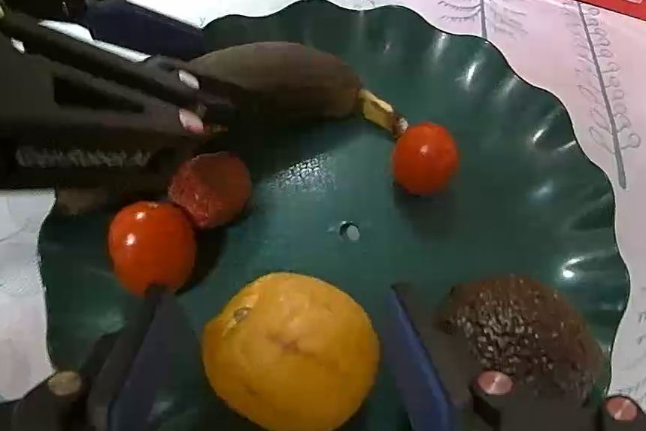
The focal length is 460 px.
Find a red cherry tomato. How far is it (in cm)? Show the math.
Pixel: (424, 153)
Opposite edges: (424, 123), (424, 194)
Span in the image = 194 - 123 = 71 px
Real span ≈ 2.9 cm
Depth = focal length × real span / span in the image = 460 × 2.9 / 71 = 18.8 cm
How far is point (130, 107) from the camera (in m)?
0.099
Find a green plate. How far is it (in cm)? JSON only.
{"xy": [529, 203], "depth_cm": 18.4}
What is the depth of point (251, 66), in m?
0.188
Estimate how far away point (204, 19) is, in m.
0.261
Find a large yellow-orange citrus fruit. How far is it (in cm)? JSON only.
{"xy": [290, 353], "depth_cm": 11.5}
